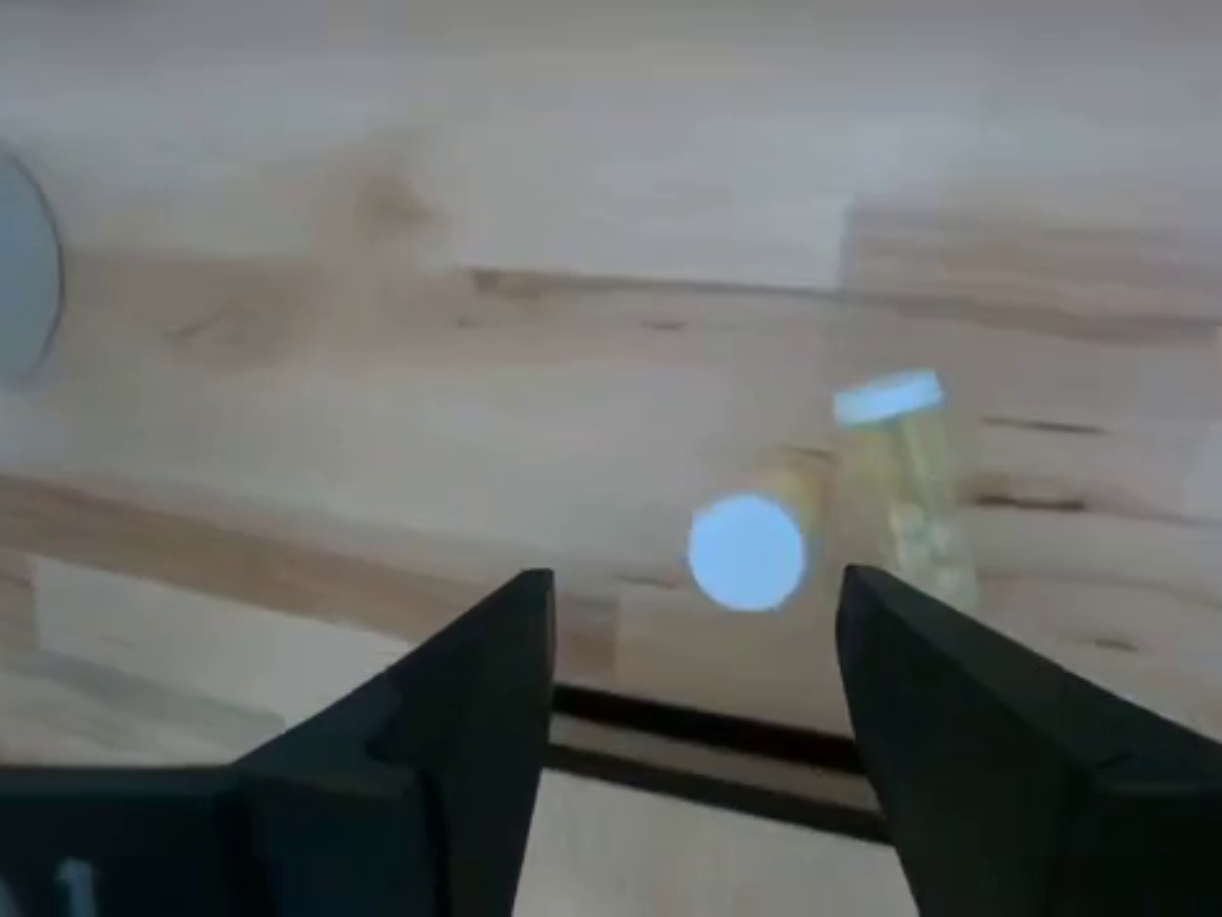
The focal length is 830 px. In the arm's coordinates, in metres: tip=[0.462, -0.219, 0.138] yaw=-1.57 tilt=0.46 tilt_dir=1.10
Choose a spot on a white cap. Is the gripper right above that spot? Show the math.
White cap: at (749, 559)
Going straight down, the gripper lands at: (850, 457)
Gap right in the image ≈ -0.013 m
Gap up in the image ≈ -0.015 m
Image right, in the arm's axes = (cos(yaw), sin(yaw)) = (cos(-1.57), sin(-1.57)) = (0.001, -1.000)
Image up, in the arm's axes = (-sin(yaw), cos(yaw)) = (1.000, 0.001)
Move = gap right × image right + gap up × image up = -0.013 × (0.001, -1.000) + (-0.015) × (1.000, 0.001) = (-0.015, 0.013) m
Goal = tip + move = (0.462, -0.219) + (-0.015, 0.013) = (0.447, -0.206) m
Length of the move = √((-0.015)² + 0.013²) = 0.01985 m
Lined up (within 0.02 m)? 0.01985 < 0.02, so yes
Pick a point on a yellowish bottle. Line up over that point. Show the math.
Yellowish bottle: at (907, 536)
Going straight down, the gripper lands at: (850, 457)
Gap right in the image ≈ 0.017 m
Gap up in the image ≈ -0.021 m
Image right, in the arm's axes = (cos(yaw), sin(yaw)) = (cos(-1.57), sin(-1.57)) = (0.001, -1.000)
Image up, in the arm's axes = (-sin(yaw), cos(yaw)) = (1.000, 0.001)
Move = gap right × image right + gap up × image up = 0.017 × (0.001, -1.000) + (-0.021) × (1.000, 0.001) = (-0.021, -0.017) m
Goal = tip + move = (0.462, -0.219) + (-0.021, -0.017) = (0.441, -0.236) m
Length of the move = √((-0.021)² + (-0.017)²) = 0.027 m
Already lined up (within 0.02 m)? 0.027 ≥ 0.02, so no
